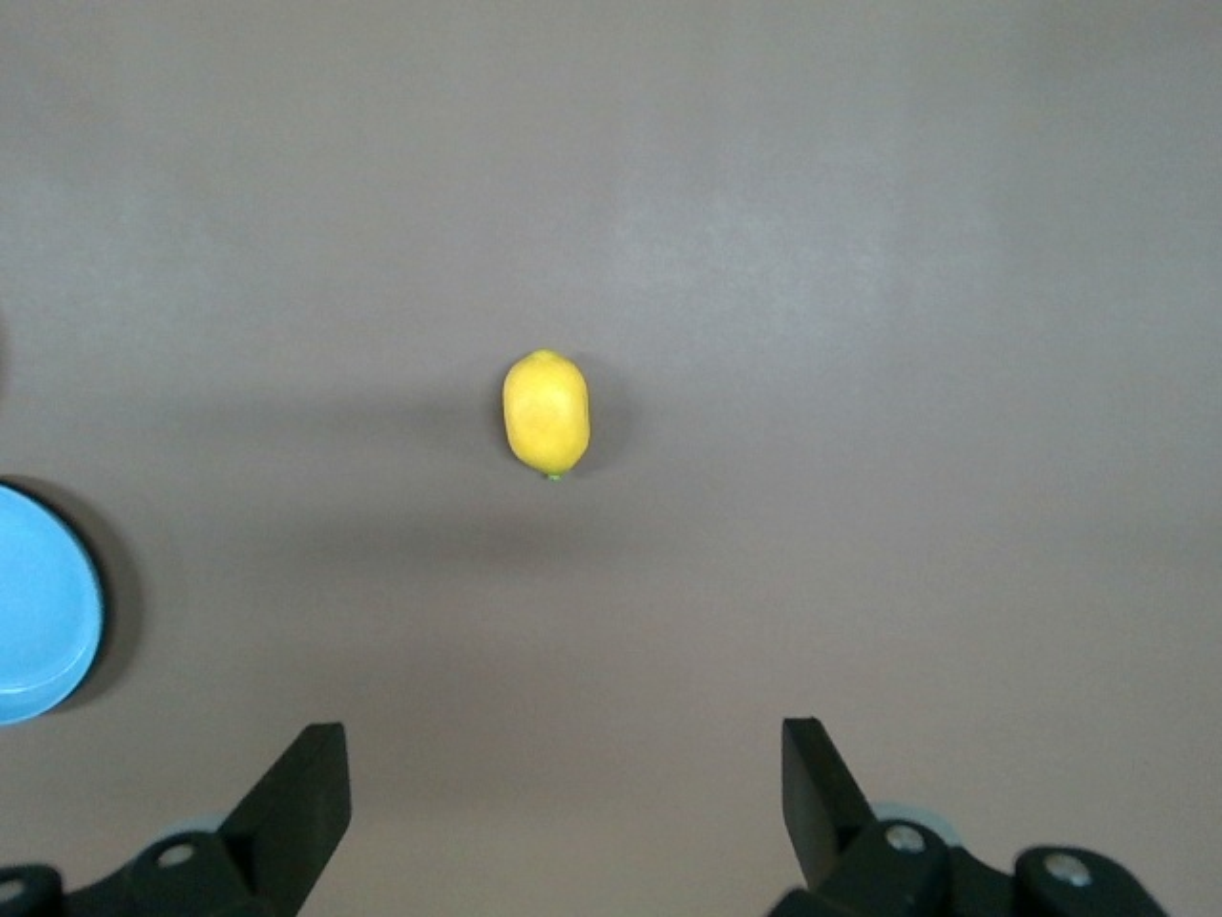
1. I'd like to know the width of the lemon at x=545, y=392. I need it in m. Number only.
0.057
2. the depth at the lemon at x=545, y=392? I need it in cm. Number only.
50.2
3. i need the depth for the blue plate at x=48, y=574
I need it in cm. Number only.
57.6
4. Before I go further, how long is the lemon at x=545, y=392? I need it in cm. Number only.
9.0
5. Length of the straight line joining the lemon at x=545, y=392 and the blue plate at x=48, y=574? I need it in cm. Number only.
42.7
